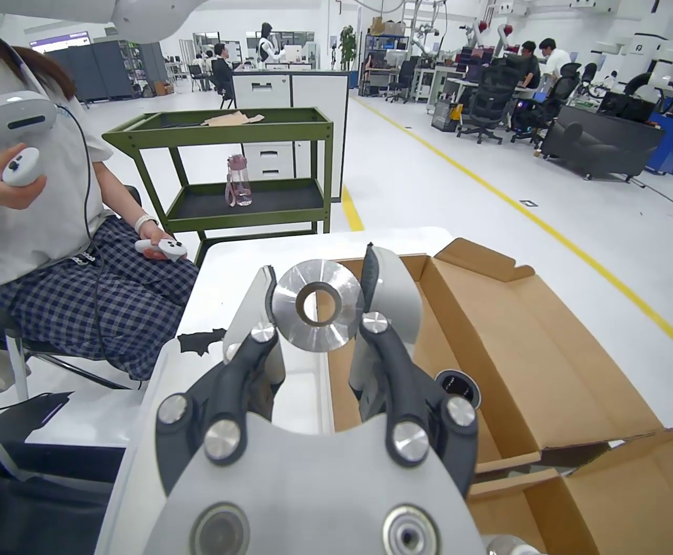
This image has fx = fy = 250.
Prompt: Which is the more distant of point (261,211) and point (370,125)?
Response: point (370,125)

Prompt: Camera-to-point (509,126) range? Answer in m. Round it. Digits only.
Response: 4.1

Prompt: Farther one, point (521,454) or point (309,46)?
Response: point (309,46)

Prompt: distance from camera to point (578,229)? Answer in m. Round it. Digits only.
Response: 1.9

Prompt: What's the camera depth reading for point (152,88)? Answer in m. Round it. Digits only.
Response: 4.6

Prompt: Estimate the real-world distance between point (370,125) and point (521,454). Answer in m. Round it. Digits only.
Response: 4.8

